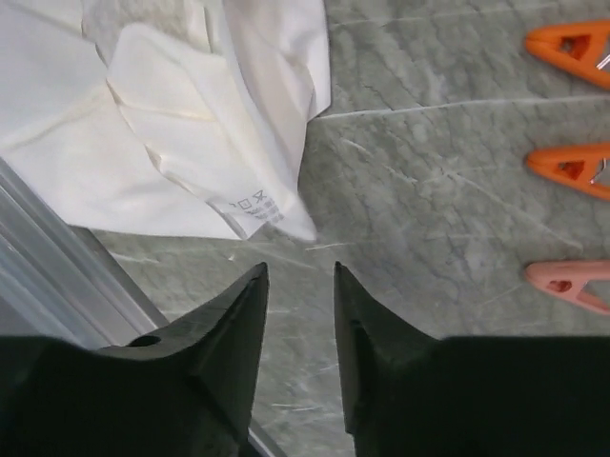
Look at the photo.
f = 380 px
Operator: If the robot collected items in top-down order as shown in the photo, which of the pink clip at pixel x=564, y=280 or the orange clip at pixel x=573, y=47 would be collected later?
Robot: The pink clip
Operator: Suppose the pink clip at pixel x=564, y=280 was the goal and the gripper had been traveling to the right as the camera sees it. Has it overshot or stopped short?
Robot: Stopped short
